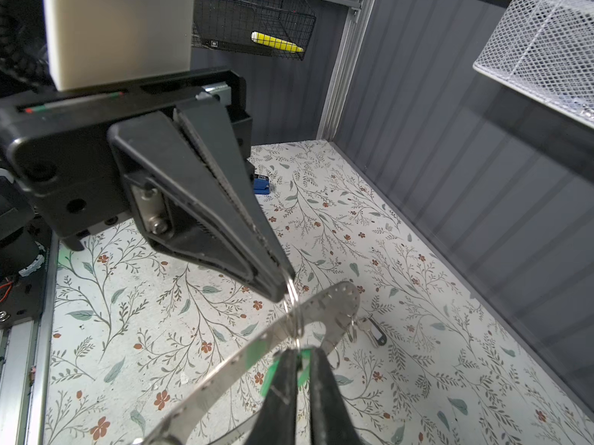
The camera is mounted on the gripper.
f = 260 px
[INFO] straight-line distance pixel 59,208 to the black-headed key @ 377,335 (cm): 45.3
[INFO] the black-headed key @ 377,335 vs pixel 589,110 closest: pixel 589,110
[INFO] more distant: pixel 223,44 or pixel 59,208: pixel 223,44
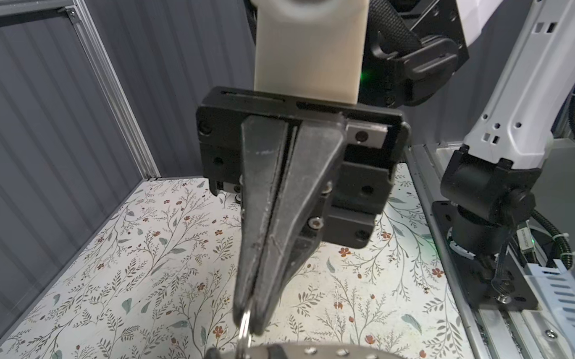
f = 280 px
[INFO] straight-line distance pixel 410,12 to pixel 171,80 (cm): 63.2
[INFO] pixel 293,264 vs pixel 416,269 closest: pixel 293,264
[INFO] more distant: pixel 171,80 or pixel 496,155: pixel 171,80
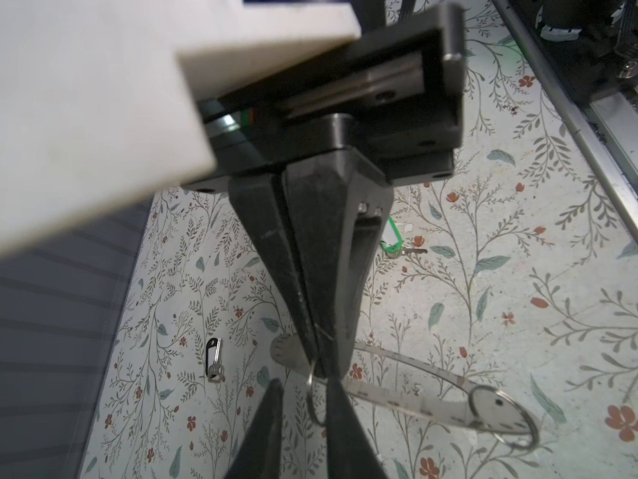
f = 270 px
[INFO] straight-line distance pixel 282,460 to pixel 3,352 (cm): 46.0
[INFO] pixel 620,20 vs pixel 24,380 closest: pixel 620,20
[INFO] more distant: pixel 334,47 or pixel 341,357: pixel 341,357
